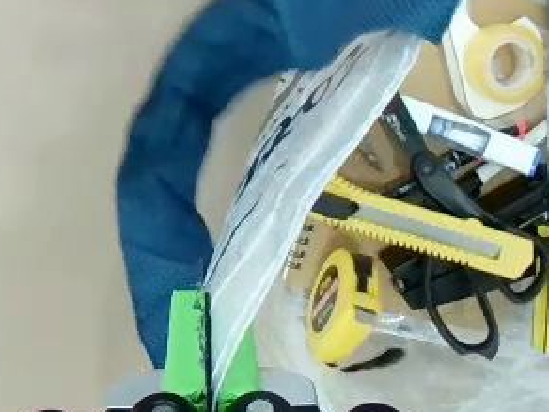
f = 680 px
distance from camera to the surface at <202, 132> ... 39 cm
the surface at <46, 382> depth from viewpoint ... 42 cm
measured distance the surface at <59, 113> to the surface at <53, 315> ... 13 cm
distance camera to the surface at <19, 343> ... 42 cm
